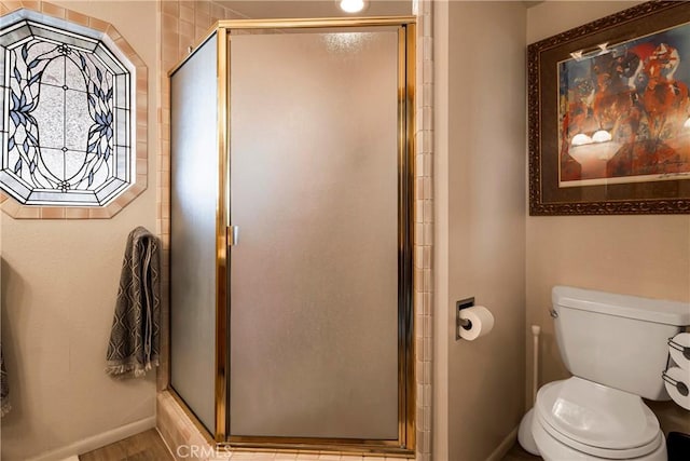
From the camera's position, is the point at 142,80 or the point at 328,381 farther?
the point at 142,80

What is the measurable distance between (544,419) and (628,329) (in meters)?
0.50

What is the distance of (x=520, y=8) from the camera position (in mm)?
1737

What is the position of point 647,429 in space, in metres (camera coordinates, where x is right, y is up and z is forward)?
(1.06, -0.69, 1.15)

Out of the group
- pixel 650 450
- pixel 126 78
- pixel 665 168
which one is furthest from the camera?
pixel 126 78

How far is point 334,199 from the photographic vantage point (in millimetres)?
1290

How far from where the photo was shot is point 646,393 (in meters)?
1.29

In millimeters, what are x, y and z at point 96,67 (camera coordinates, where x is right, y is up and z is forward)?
(-1208, 791, 1604)

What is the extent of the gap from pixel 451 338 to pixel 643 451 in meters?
0.68

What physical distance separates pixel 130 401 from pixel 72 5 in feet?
6.30

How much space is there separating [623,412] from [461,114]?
129cm

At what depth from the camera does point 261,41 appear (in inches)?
51.3

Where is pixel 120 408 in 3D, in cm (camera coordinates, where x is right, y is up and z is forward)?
(-114, -90, 167)

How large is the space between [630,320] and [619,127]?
34.0 inches

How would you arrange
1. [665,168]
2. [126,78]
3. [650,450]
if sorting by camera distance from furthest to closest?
[126,78] > [665,168] > [650,450]

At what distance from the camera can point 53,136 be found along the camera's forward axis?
1494mm

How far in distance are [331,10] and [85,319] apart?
2.10m

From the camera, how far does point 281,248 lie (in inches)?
51.9

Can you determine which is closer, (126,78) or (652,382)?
(652,382)

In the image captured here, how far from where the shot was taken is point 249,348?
4.41 ft

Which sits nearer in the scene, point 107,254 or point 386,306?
point 386,306

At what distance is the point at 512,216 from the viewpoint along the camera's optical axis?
1.71 meters

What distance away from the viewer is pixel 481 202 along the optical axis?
1.46 meters
